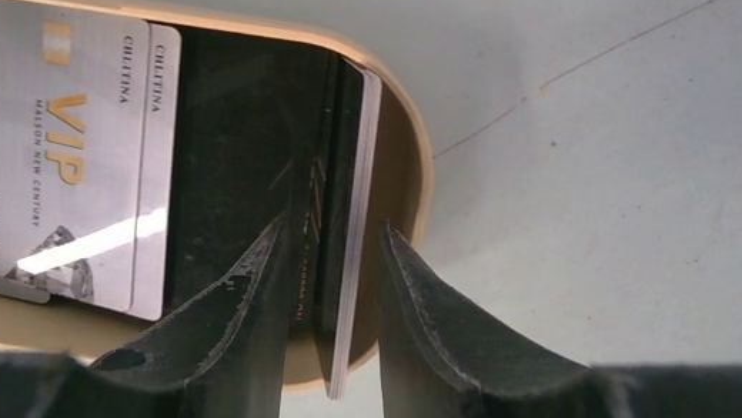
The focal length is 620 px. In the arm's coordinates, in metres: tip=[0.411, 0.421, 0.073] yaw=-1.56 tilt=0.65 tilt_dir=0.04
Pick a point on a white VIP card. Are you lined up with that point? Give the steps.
White VIP card: at (62, 56)
Where the gripper would land if it went straight down: (331, 226)
Error right in the image ≈ -0.073 m
Error up in the image ≈ 0.041 m
Image right, in the arm's axes = (cos(yaw), sin(yaw)) = (cos(-1.56), sin(-1.56)) = (0.011, -1.000)
Image up, in the arm's axes = (-sin(yaw), cos(yaw)) = (1.000, 0.011)
Move = error right × image right + error up × image up = -0.073 × (0.011, -1.000) + 0.041 × (1.000, 0.011) = (0.040, 0.073) m
Target = tip + move = (0.411, 0.421) + (0.040, 0.073) = (0.451, 0.494) m
Distance to move = √(0.040² + 0.073²) = 0.083 m
Lined up (within 0.02 m)? 0.083 ≥ 0.02, so no
